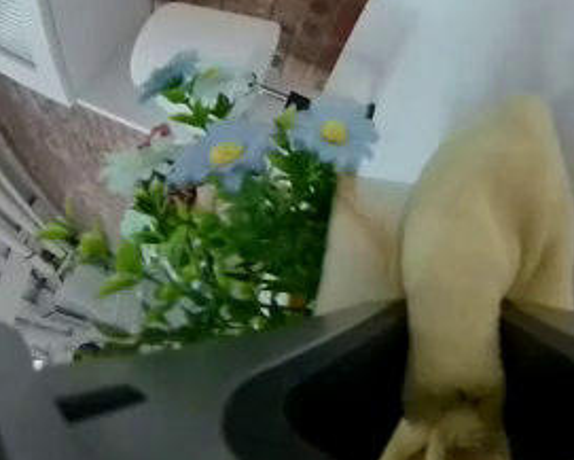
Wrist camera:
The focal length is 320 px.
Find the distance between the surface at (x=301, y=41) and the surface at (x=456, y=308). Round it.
~28 inches

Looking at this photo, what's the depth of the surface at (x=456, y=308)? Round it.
~4 inches

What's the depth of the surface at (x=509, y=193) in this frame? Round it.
~4 inches

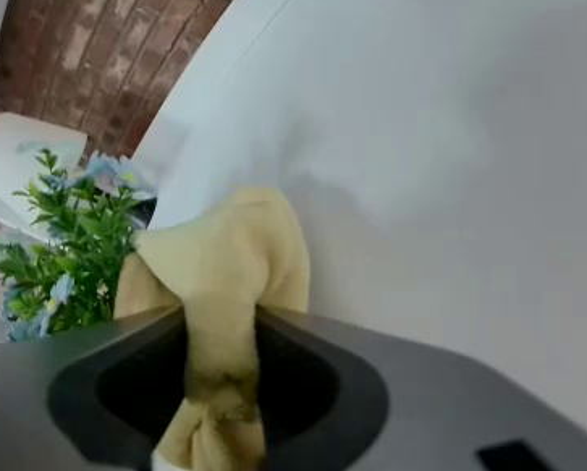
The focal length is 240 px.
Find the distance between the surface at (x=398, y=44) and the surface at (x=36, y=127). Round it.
~21 inches

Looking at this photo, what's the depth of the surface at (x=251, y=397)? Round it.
~4 inches

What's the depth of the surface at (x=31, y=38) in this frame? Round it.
~9 inches

